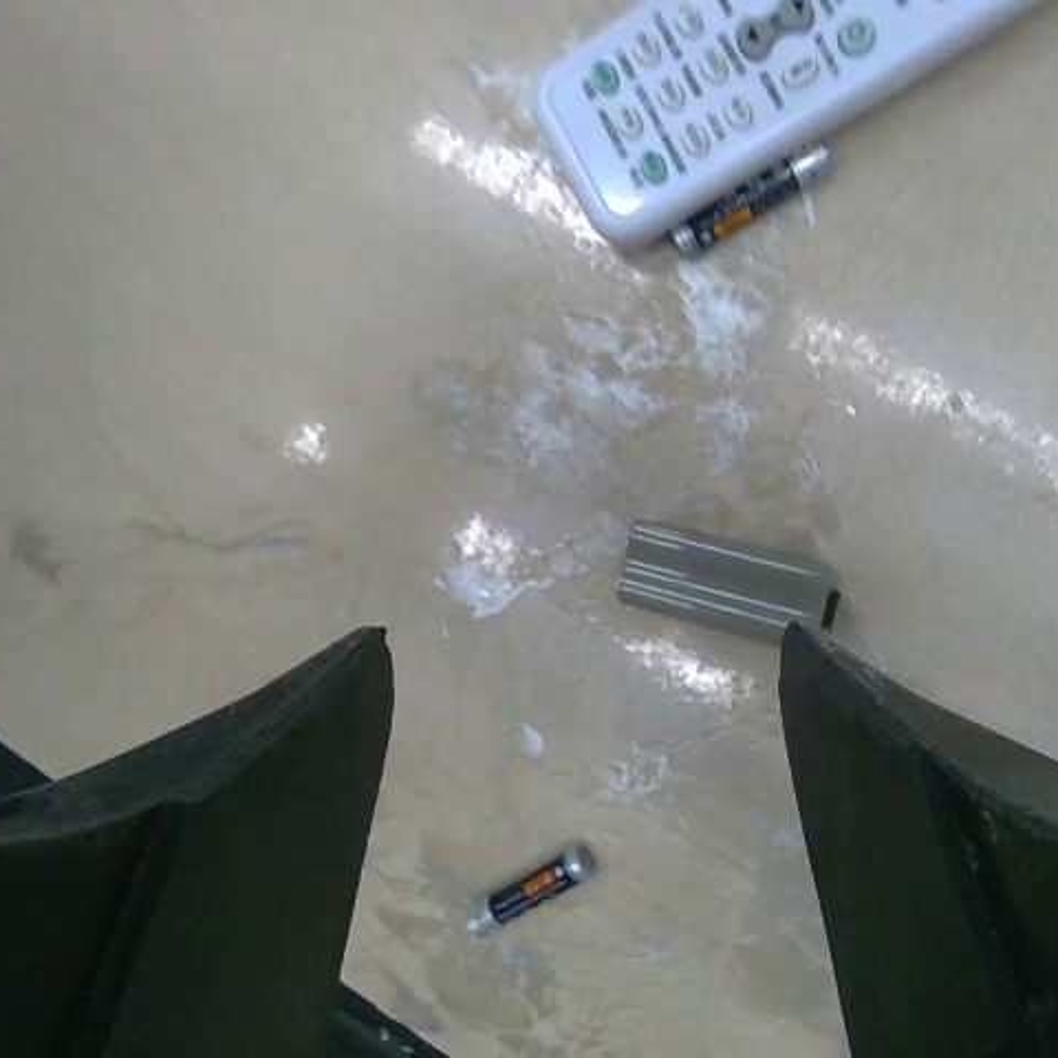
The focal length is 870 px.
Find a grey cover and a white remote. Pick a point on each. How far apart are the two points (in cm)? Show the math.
Grey cover: pixel (726, 580), depth ≈ 23.6 cm
White remote: pixel (750, 78), depth ≈ 20.1 cm
Gap in the image plane ≈ 11.9 cm
Depth gap = 23.6 − 20.1 = 3.5 cm
Total distance = √(gap in the image plane² + depth gap²) = √(11.9² + 3.5²) = 12.4 cm
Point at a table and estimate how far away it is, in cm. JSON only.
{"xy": [155, 331], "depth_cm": 27.0}
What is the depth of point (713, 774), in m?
0.244
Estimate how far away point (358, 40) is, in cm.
24.5
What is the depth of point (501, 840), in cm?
26.1
